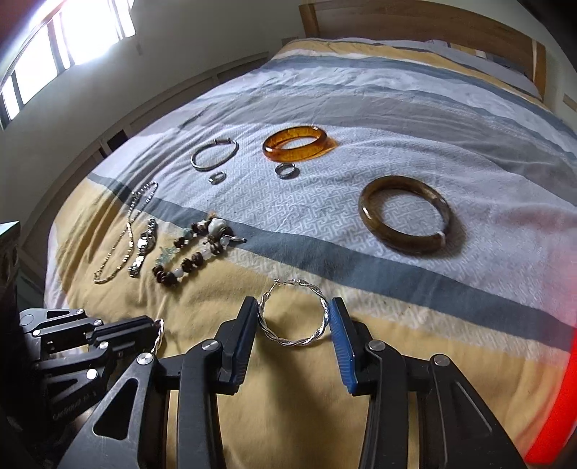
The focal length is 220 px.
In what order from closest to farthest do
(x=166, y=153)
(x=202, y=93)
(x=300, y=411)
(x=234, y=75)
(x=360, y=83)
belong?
(x=300, y=411) < (x=166, y=153) < (x=360, y=83) < (x=202, y=93) < (x=234, y=75)

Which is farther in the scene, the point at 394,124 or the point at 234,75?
the point at 234,75

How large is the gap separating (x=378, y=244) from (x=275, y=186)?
0.355 ft

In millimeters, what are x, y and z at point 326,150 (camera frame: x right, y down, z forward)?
(36, -102, 221)

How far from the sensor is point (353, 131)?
23.8cm

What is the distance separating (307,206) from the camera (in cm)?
17.2

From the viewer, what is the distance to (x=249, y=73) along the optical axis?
0.79m

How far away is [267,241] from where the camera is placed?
6.33 inches

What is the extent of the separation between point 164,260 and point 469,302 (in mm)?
231

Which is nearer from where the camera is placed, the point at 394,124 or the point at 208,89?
the point at 394,124

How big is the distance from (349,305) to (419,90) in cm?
49.0

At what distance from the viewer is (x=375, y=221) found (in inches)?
5.58

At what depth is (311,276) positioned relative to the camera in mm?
136

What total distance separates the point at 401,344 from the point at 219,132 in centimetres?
37.4

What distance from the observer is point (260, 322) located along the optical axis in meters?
0.12

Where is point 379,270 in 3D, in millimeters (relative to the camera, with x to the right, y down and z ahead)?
(52, 15, 127)

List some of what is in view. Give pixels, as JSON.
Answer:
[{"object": "twisted silver hoop earring", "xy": [294, 318]}]

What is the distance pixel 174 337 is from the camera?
0.12 m
